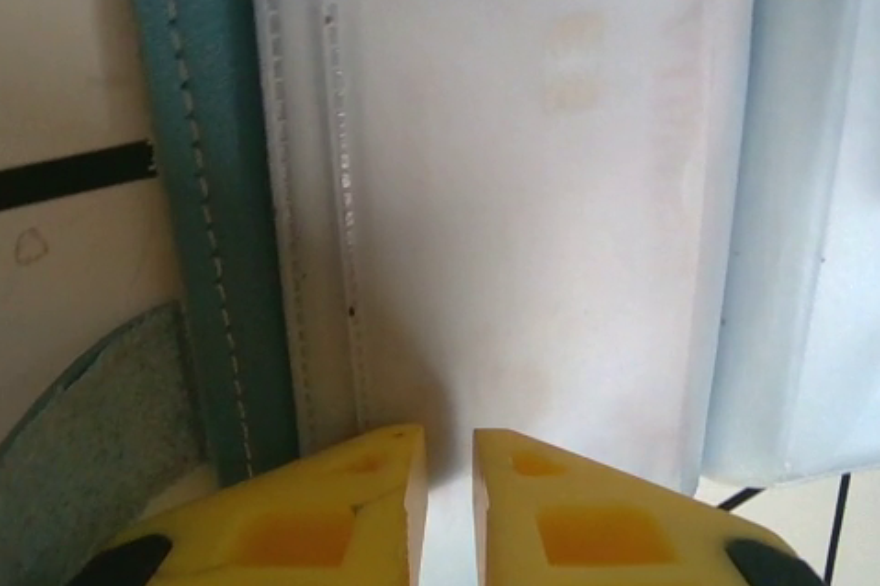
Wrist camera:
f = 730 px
L/R of the wallet at (212, 212) w.r.t. gripper	left
Cam view up-or-down from the tool axis for the wallet at (212, 212)	up
